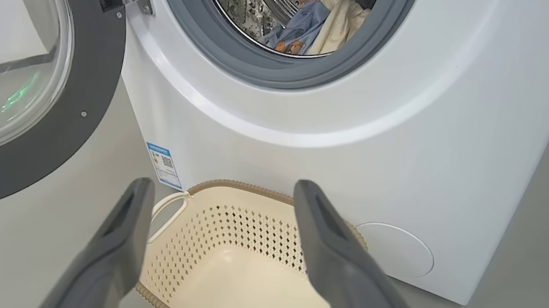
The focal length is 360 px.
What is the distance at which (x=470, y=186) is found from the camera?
1.286ft

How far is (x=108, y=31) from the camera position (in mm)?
430

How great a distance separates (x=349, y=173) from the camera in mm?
459

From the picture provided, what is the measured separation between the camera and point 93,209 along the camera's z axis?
696 millimetres

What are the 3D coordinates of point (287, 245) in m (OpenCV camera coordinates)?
(0.017, 0.134, 0.540)

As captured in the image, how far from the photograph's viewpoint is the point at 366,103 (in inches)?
16.10

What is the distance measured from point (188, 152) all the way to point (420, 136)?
1.201 feet

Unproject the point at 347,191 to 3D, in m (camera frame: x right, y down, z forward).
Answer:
(0.090, 0.047, 0.476)

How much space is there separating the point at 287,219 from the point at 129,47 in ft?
1.159

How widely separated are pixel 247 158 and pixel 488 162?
292 millimetres

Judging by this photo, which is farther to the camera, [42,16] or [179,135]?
[179,135]

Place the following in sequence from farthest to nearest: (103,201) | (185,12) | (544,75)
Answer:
(103,201)
(185,12)
(544,75)

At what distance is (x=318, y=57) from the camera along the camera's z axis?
42.3 cm

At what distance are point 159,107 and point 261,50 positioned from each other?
0.201 m

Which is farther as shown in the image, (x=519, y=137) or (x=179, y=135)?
(x=179, y=135)

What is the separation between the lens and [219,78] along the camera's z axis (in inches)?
19.23

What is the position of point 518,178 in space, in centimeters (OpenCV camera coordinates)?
(22.0, 2.1, 36.3)

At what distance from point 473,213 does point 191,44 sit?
1.276 feet

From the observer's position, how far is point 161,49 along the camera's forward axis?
0.502 metres

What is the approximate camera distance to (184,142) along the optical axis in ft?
1.950

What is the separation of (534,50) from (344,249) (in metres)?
0.300

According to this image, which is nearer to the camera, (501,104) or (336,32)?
(501,104)

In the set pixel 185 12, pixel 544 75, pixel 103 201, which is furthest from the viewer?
pixel 103 201
